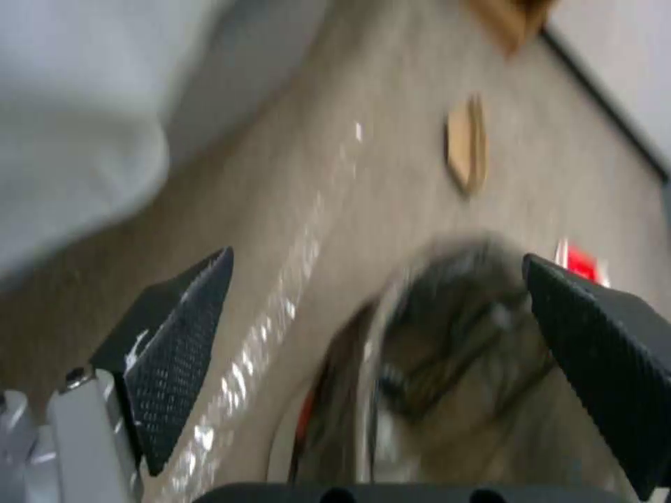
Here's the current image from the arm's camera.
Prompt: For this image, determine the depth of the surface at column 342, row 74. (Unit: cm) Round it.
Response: 65cm

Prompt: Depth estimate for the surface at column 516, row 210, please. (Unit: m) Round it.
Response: 0.78m

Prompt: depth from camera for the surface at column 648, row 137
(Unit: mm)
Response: 1279mm

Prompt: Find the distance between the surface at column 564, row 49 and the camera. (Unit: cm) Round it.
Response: 124cm

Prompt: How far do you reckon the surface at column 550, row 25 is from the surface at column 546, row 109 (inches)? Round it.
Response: 14in

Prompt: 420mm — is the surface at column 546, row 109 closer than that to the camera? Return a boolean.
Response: false

